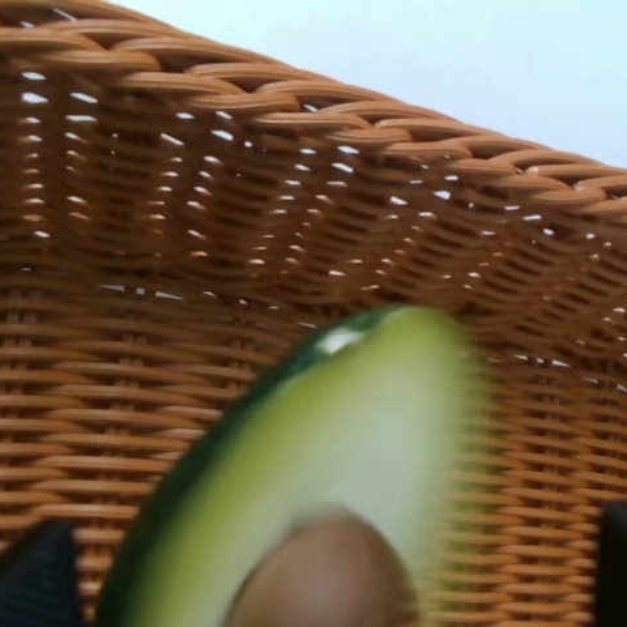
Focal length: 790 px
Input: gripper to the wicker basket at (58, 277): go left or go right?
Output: Going by the photo, left.
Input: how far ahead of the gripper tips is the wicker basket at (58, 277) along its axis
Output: I'd say 3.2 inches.
